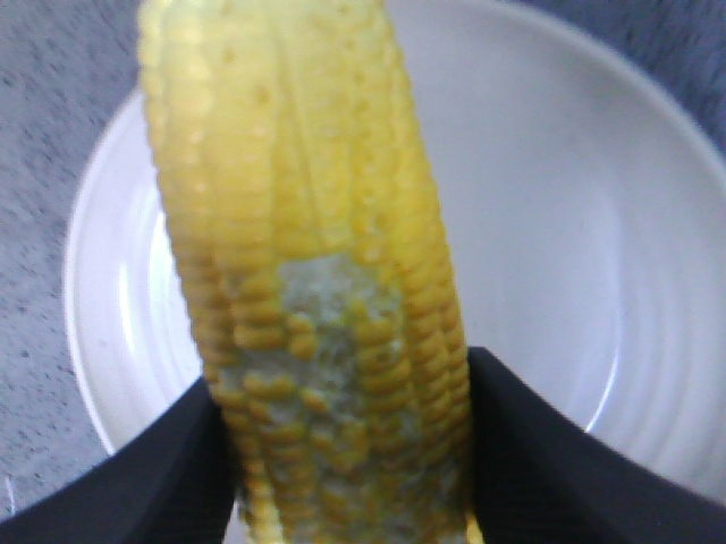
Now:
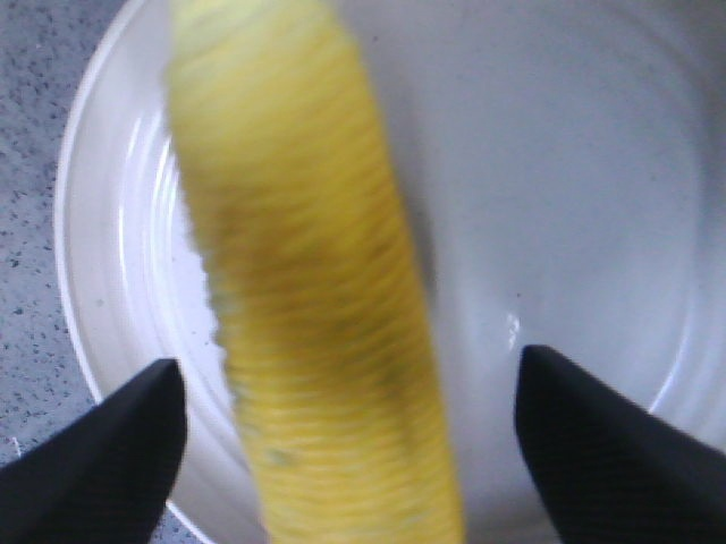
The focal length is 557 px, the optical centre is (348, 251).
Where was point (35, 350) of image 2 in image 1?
[39, 390]
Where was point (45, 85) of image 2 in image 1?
[57, 154]
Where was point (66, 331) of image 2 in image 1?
[70, 371]
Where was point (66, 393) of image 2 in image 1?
[68, 430]
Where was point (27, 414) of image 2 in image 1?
[31, 450]
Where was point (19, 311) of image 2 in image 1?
[25, 353]
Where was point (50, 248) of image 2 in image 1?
[56, 296]
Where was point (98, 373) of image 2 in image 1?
[100, 406]
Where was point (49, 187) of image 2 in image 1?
[57, 241]
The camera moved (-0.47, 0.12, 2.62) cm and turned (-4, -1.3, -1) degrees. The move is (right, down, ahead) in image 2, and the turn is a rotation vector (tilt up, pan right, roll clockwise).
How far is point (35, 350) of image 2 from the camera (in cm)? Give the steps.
In image 1: (39, 390)
Lens distortion: small
With the camera's turn undone = (39, 390) rotated by (4, 1.3, 1) degrees = (58, 343)
Disparity in x = 58 - 35 = 23 px
Pixels from centre = 58 - 348 = -290 px
Depth = (focal length · move right - pixels from centre · move ahead) / disparity = (557 · (-0.47) - (-290) · 2.62) / 23 = (-261.79 - (-759.8)) / 23 = 498.01 / 23 = 21.7 cm
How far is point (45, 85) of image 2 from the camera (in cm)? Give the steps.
In image 1: (57, 154)
Lens distortion: small
With the camera's turn undone = (57, 154) rotated by (4, 1.3, 1) degrees = (71, 110)
Disparity in x = 71 - 45 = 26 px
Pixels from centre = 71 - 348 = -277 px
Depth = (focal length · move right - pixels from centre · move ahead) / disparity = (557 · (-0.47) - (-277) · 2.62) / 26 = (-261.79 - (-725.74)) / 26 = 463.95 / 26 = 17.8 cm
